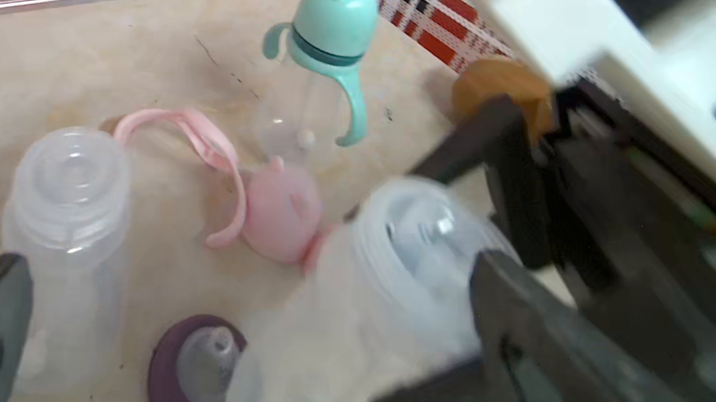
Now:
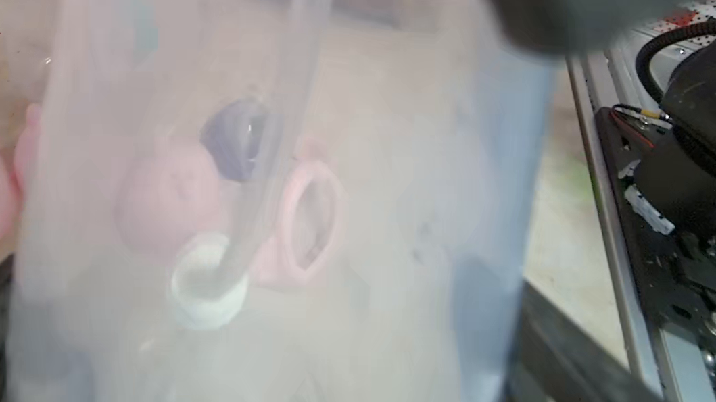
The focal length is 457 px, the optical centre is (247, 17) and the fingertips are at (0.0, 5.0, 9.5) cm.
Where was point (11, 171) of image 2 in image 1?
[247, 199]
